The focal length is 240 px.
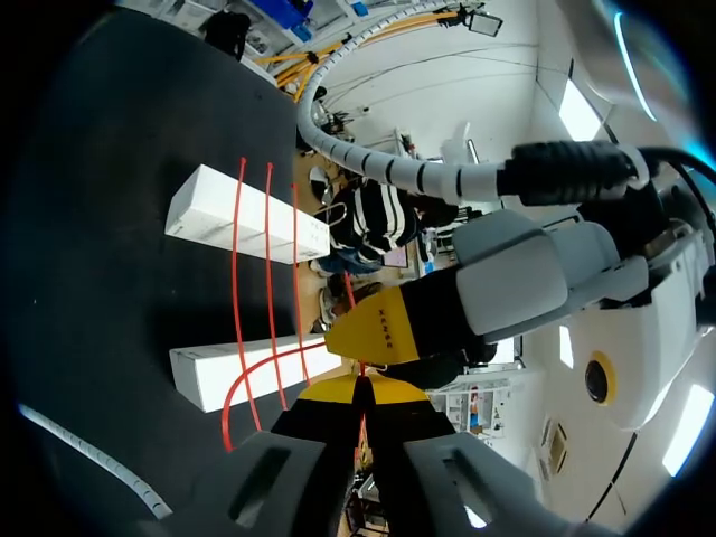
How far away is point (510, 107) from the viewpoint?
2135 millimetres

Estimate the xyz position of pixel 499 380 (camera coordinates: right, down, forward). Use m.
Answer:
(2.643, 2.085, 3.708)

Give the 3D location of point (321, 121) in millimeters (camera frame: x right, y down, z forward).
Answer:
(-375, -1352, 1751)

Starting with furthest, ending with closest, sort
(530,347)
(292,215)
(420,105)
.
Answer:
(530,347)
(420,105)
(292,215)

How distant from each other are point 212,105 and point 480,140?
3.866 metres

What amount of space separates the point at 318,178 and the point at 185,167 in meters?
1.898

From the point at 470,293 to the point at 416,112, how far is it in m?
3.225

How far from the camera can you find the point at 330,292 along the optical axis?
6.266 feet

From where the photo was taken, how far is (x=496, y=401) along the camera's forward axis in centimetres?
347.5

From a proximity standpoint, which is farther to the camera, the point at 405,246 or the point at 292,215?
the point at 405,246

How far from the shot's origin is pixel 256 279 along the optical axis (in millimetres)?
407

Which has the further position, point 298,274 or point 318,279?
point 318,279

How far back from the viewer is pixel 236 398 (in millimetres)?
217

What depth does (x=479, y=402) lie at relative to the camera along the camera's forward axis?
3644 millimetres

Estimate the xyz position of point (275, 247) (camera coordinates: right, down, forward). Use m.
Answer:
(-0.147, -0.044, 0.372)

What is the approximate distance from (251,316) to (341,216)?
84.6 centimetres

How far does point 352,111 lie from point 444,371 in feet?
9.408

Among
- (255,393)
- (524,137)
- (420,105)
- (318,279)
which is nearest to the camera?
(255,393)

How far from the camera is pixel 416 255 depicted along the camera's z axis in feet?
5.957

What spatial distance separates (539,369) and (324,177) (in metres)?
4.823

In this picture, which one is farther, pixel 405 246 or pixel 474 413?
pixel 474 413

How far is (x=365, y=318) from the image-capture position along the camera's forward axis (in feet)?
0.284

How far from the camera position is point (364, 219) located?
1.139m
